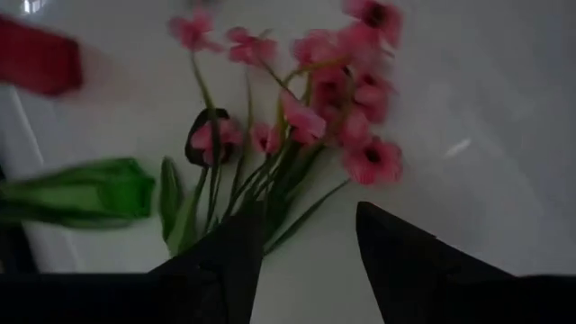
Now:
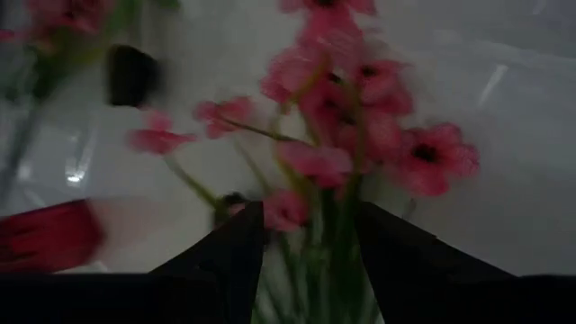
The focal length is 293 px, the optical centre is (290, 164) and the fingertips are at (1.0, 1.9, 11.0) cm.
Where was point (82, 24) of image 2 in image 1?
out of view
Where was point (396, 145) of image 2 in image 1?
[358, 139]
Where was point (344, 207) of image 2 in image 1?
[302, 160]
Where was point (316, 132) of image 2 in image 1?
[310, 100]
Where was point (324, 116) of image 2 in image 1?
[323, 92]
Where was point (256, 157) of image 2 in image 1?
[255, 94]
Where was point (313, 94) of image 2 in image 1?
[325, 73]
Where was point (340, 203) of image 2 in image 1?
[300, 155]
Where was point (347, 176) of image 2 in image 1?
[316, 140]
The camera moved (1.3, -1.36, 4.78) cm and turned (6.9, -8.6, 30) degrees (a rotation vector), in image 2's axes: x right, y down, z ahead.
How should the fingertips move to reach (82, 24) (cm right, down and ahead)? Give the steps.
Match in image 1: out of view, so can't triangulate
Estimated depth ≈ 23.7 cm
Right of the camera ≈ -17.1 cm
Down from the camera ≈ -11.5 cm
From the fingertips = (right, down, depth) − fingertips = (-17.1, -11.5, 23.7) − (1.0, 1.9, 11.0) = (-18.1, -13.4, 12.7) cm
Between the fingers? no
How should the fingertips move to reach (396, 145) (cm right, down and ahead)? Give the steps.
Match in image 1: (358, 139)
Lens distortion: small
Without the rotation = (358, 139) rotated by (-6.9, 8.6, -30) degrees = (390, 129)
Shift in y = 129 − 145 = -16 px
Pixels from centre = 129 − 164 = -35 px
Depth = (focal length × move down − pixels from centre × move ahead) ÷ shift = (293 × (-1.36) − (-35) × 4.78) ÷ (-16) = (-398.48 − (-167.3)) ÷ (-16) = -231.18 ÷ (-16) = 14.4 cm
Right of the camera = (x − centre x) × depth ÷ focal length = (396 − 290) × 14.4 ÷ 293 = 5.2 cm
Down from the camera = (y − centre y) × depth ÷ focal length = (145 − 164) × 14.4 ÷ 293 = -0.9 cm
From the fingertips = (right, down, depth) − fingertips = (5.2, -0.9, 14.4) − (1.0, 1.9, 11.0) = (4.2, -2.8, 3.4) cm
Between the fingers? no
